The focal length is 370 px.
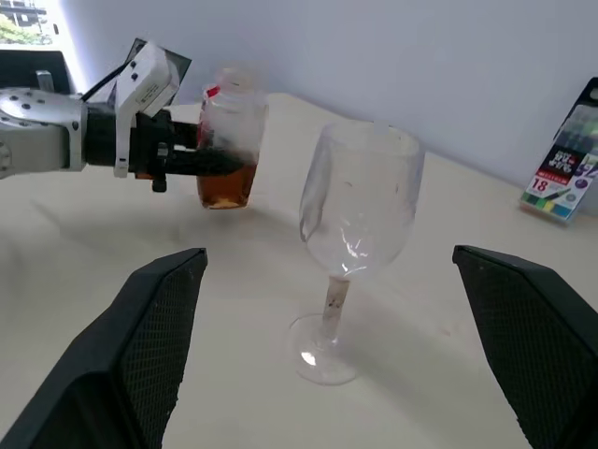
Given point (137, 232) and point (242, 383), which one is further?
point (137, 232)

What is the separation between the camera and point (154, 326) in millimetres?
68

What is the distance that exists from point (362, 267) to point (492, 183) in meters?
0.478

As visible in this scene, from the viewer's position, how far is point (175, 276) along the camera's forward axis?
0.257 feet

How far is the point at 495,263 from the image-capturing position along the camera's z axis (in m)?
0.084

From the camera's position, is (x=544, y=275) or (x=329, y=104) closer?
(x=544, y=275)

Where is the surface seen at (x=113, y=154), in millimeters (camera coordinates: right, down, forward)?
(-155, -60, 310)

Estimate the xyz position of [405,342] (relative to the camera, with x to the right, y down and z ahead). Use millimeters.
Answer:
(90, 96, 296)

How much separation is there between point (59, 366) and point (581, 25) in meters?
0.654

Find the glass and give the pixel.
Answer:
[355, 215]

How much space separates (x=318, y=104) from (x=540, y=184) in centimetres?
47.5

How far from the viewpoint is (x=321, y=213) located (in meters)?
0.199

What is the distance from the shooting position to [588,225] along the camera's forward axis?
499 millimetres

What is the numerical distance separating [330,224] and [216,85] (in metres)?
0.200

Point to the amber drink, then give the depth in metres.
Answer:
(225, 186), 0.383 metres

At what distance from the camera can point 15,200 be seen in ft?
1.321

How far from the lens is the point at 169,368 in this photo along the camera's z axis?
0.074 m

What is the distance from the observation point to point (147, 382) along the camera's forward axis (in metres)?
0.065
